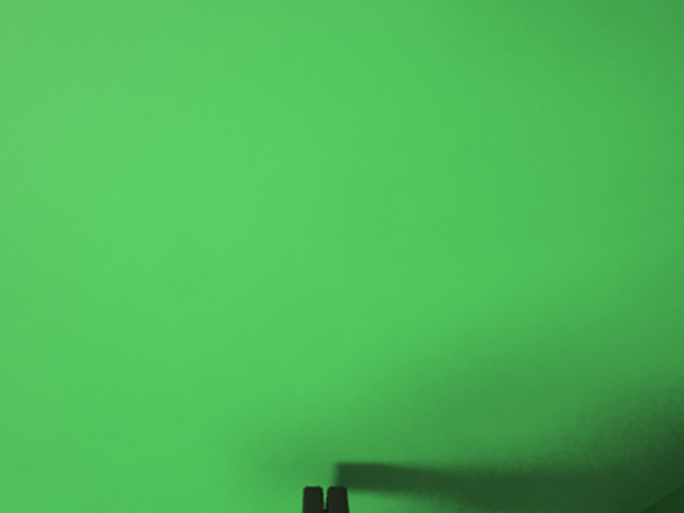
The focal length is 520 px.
* **L/R offset from the gripper to the tray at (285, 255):** 0.8 cm left
* **lateral and vertical fingertip move to the surface at (373, 339):** 0.9 cm right, 4.0 cm up
* **the surface at (20, 211) L-R distance from jaws:** 5.2 cm left
* **hand-cam up/down offset from the gripper's centerline to the tray:** 5.8 cm up
* **the surface at (613, 15) relative offset (hand frame):** 3.7 cm right, 9.7 cm up, 0.7 cm forward
* **wrist image vertical delta from the gripper's centerline to the surface at (20, 211):** 6.7 cm up
